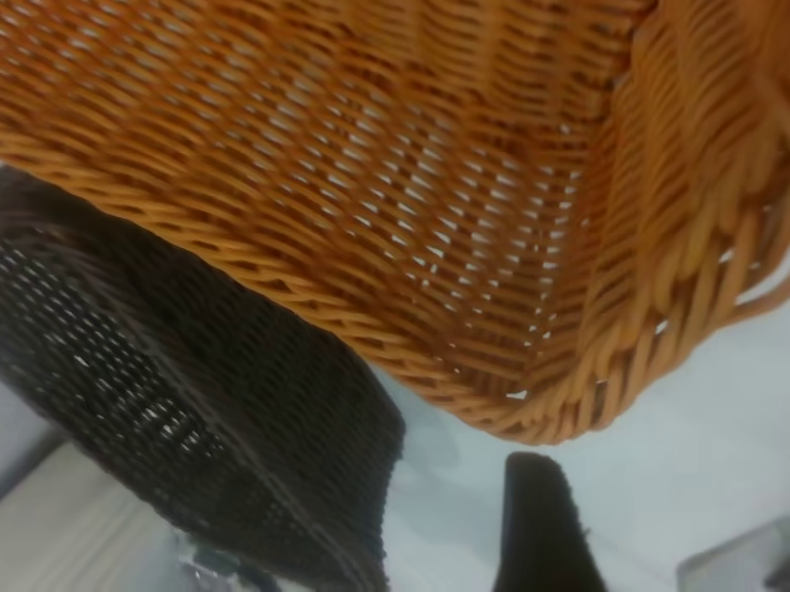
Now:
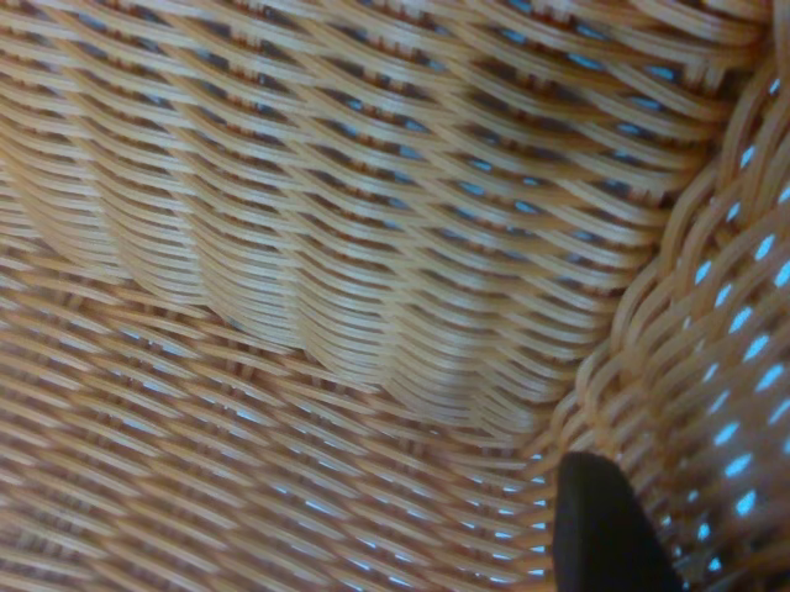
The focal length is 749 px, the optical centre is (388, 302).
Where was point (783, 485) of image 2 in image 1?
on the gripper
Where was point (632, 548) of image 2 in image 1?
on the gripper
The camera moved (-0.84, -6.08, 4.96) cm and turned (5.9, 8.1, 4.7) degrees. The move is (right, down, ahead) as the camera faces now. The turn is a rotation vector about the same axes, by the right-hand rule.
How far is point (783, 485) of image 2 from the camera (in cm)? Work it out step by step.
Same point in image 1: it moves with the camera, so can't triangulate
Estimated depth ≈ 9.6 cm
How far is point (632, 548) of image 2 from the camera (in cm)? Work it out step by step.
Same point in image 1: it moves with the camera, so can't triangulate
Estimated depth ≈ 9.2 cm
